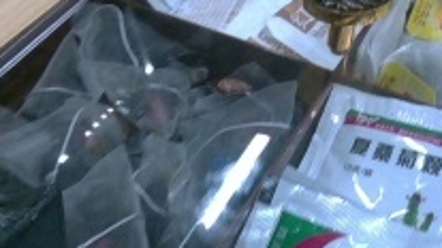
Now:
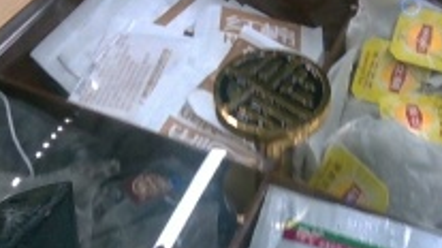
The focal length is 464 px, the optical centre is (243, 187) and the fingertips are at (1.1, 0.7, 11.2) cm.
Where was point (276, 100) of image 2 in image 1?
out of view
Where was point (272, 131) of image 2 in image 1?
[347, 13]
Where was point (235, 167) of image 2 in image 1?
[306, 70]
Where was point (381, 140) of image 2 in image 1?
[431, 55]
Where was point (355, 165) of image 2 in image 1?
[408, 77]
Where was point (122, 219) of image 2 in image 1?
[211, 105]
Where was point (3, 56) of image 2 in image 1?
out of view
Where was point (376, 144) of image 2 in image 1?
[427, 59]
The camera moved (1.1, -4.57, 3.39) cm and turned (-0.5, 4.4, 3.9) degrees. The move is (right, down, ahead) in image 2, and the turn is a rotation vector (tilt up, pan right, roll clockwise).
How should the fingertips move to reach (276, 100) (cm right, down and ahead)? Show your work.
Match in image 1: out of view, so can't triangulate
Depth by eye ≈ 12.4 cm
Right of the camera = (x − centre x) × depth ÷ focal length = (276 − 243) × 12.4 ÷ 464 = 0.9 cm
Down from the camera = (y − centre y) × depth ÷ focal length = (100 − 187) × 12.4 ÷ 464 = -2.3 cm
From the fingertips = (right, down, depth) − fingertips = (0.9, -2.3, 12.4) − (1.1, 0.7, 11.2) = (-0.2, -3.0, 1.2) cm
Between the fingers? no
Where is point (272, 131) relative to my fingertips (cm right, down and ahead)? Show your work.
Match in image 1: (347, 13)
Lens distortion: small
Corrected for the turn = (347, 13) rotated by (0.5, -4.4, -3.9) degrees = (298, 5)
Parallax in y = 5 − 131 = -126 px
Pixels from centre = 5 − 187 = -182 px
Depth = (focal length × move down − pixels from centre × move ahead) ÷ parallax = (464 × (-4.57) − (-182) × 3.39) ÷ (-126) = (-2120.48 − (-616.98)) ÷ (-126) = -1503.5 ÷ (-126) = 11.9 cm
Right of the camera = (x − centre x) × depth ÷ focal length = (272 − 243) × 11.9 ÷ 464 = 0.7 cm
Down from the camera = (y − centre y) × depth ÷ focal length = (131 − 187) × 11.9 ÷ 464 = -1.4 cm
From the fingertips = (right, down, depth) − fingertips = (0.7, -1.4, 11.9) − (1.1, 0.7, 11.2) = (-0.4, -2.1, 0.7) cm
Between the fingers? maybe
